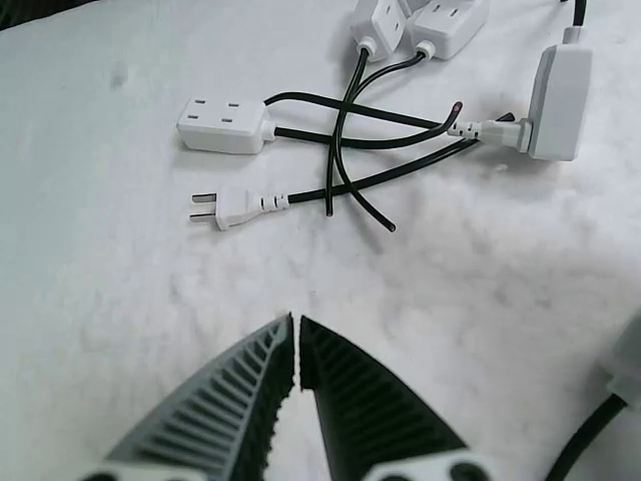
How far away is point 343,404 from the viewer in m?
0.098

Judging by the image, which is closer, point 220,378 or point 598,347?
point 220,378

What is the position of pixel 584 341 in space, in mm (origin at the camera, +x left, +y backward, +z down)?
(-104, -180, 40)

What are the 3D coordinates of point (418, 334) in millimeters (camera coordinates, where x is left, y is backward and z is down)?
(-41, -194, 40)

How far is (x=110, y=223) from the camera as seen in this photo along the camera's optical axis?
261 mm

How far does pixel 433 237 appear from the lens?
0.215 metres

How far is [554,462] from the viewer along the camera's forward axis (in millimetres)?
162

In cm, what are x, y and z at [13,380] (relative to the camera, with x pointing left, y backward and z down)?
(15.2, -22.3, 6.9)

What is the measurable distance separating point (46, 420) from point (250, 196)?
0.142 m

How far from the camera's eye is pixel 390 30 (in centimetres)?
26.6

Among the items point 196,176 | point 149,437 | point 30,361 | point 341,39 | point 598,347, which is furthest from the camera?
point 341,39

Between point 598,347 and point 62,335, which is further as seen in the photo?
point 62,335

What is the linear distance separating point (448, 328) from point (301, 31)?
0.227 m

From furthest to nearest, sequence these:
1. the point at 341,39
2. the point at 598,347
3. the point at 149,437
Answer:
the point at 341,39 → the point at 598,347 → the point at 149,437

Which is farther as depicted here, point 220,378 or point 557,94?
point 557,94

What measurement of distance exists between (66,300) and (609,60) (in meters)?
0.319

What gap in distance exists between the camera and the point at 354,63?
286 mm

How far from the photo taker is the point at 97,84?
0.330m

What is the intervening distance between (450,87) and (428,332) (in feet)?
0.478

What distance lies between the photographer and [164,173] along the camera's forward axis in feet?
0.892

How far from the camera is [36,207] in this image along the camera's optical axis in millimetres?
279

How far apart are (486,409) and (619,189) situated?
11.9 centimetres

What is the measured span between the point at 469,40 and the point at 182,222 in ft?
0.661
